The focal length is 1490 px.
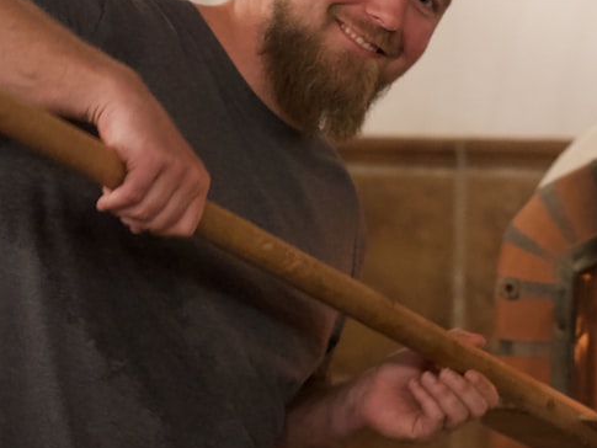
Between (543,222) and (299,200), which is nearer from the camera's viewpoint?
(299,200)

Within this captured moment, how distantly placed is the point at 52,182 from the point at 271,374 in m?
0.33

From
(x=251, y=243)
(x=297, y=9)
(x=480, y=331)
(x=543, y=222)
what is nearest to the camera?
(x=251, y=243)

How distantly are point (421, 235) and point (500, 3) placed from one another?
0.59 m

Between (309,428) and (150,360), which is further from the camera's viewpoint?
(309,428)

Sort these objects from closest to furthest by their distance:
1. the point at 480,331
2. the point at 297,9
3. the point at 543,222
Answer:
the point at 297,9
the point at 543,222
the point at 480,331

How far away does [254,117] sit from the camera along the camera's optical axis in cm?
167

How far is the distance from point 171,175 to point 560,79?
7.70 feet

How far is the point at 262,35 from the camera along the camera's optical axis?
1.70 metres

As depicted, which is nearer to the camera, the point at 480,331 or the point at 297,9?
the point at 297,9

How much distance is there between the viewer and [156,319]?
1.54 metres

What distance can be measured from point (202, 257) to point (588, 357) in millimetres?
1302

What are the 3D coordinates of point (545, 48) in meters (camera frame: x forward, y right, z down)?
(3.50, 0.59, -0.42)

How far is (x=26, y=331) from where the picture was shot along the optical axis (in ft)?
4.85

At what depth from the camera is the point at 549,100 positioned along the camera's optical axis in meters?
3.50

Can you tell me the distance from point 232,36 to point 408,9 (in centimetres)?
21

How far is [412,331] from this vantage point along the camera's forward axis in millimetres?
1656

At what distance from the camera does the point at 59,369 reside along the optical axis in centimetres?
147

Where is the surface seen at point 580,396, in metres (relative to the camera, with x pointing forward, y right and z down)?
(2.65, 0.51, 0.31)

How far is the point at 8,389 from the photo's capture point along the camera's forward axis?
57.6 inches

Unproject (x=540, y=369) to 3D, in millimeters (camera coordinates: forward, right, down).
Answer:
(2652, 434, 262)

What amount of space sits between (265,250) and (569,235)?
4.30 feet

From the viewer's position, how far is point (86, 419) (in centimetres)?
149
